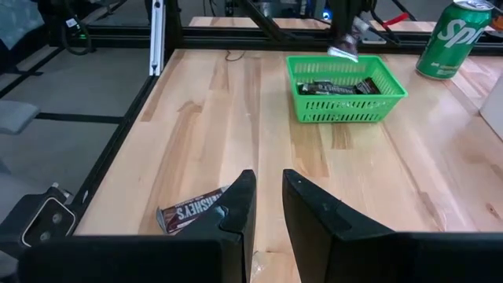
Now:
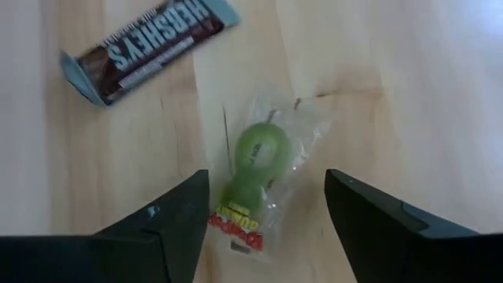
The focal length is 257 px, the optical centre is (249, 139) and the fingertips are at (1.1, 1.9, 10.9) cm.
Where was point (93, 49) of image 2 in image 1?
[170, 207]
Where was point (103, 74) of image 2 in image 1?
[171, 219]
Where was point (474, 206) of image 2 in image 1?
out of view
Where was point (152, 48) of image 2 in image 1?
[196, 213]
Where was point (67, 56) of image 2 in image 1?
[159, 208]
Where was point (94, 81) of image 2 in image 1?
[166, 222]
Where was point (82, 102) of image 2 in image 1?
[159, 230]
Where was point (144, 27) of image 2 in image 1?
[195, 203]
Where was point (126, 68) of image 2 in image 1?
[183, 219]
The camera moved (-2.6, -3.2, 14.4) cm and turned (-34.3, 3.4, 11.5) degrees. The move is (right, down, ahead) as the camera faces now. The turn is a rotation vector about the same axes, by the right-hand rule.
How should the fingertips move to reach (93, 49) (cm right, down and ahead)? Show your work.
Same point in image 1: (170, 207)
Lens distortion: small
Corrected for the turn = (170, 207) rotated by (34.3, -3.4, -11.5) degrees = (152, 66)
Disparity in x = 152 − 93 = 59 px
Pixels from centre = 152 − 249 = -97 px
Depth = (focal length × move right − pixels from centre × move ahead) ÷ disparity = (257 × (-2.6) − (-97) × 14.4) ÷ 59 = (-668.2 − (-1396.8)) ÷ 59 = 728.6 ÷ 59 = 12.3 cm
Right of the camera = (x − centre x) × depth ÷ focal length = (93 − 249) × 12.3 ÷ 257 = -7.5 cm
Down from the camera = (y − centre y) × depth ÷ focal length = (49 − 139) × 12.3 ÷ 257 = -4.3 cm
Offset = (right, down, depth) − fingertips = (-7.5, -4.3, 12.3) − (1.1, 1.9, 10.9) = (-8.6, -6.2, 1.4) cm
Would closing now pinch that exact spot? no
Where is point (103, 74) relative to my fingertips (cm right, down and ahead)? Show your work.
Same point in image 1: (171, 219)
Lens distortion: small
Corrected for the turn = (171, 219) rotated by (34.3, -3.4, -11.5) degrees = (157, 77)
Disparity in x = 157 − 103 = 54 px
Pixels from centre = 157 − 249 = -92 px
Depth = (focal length × move right − pixels from centre × move ahead) ÷ disparity = (257 × (-2.6) − (-92) × 14.4) ÷ 54 = (-668.2 − (-1324.8)) ÷ 54 = 656.6 ÷ 54 = 12.2 cm
Right of the camera = (x − centre x) × depth ÷ focal length = (103 − 249) × 12.2 ÷ 257 = -6.9 cm
Down from the camera = (y − centre y) × depth ÷ focal length = (74 − 139) × 12.2 ÷ 257 = -3.1 cm
Offset = (right, down, depth) − fingertips = (-6.9, -3.1, 12.2) − (1.1, 1.9, 10.9) = (-8.0, -5.0, 1.3) cm
Would closing now pinch that exact spot? no
